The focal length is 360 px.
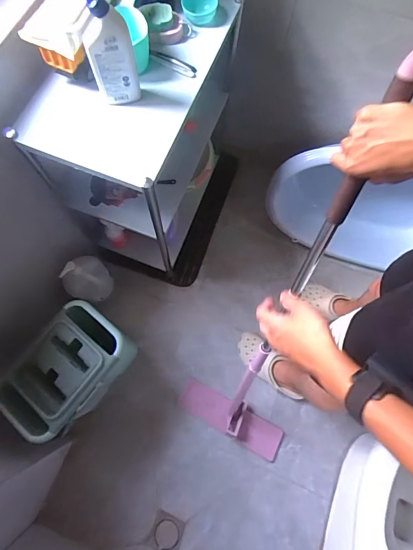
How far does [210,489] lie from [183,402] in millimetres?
277

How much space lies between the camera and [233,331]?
4.755 ft

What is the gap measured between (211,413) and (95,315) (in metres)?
0.603

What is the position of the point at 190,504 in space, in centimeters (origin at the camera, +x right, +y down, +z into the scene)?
(-5.6, 73.7, 129.5)

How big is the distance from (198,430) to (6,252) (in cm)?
87.0

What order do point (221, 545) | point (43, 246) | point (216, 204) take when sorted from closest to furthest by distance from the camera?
point (43, 246), point (221, 545), point (216, 204)

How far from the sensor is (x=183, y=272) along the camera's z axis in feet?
4.825

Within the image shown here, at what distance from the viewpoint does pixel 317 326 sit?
49.8 cm

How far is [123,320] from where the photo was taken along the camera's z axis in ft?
4.595

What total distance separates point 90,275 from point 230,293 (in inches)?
22.07

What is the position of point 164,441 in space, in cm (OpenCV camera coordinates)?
(-14.8, 55.5, 132.1)

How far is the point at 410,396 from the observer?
1.437 feet

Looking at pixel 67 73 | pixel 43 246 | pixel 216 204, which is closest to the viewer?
pixel 67 73

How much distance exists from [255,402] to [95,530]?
2.130 ft

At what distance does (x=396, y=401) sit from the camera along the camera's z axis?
1.318 ft

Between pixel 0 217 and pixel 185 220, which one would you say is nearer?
pixel 0 217

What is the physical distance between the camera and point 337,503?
1357 mm

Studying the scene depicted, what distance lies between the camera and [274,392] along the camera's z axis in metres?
1.351

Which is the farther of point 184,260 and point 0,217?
point 184,260

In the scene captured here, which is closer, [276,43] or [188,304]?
[276,43]

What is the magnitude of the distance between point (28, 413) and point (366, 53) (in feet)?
4.453

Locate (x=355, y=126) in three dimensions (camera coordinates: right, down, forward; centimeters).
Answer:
(18.0, -18.1, 41.5)

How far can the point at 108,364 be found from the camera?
0.974 metres
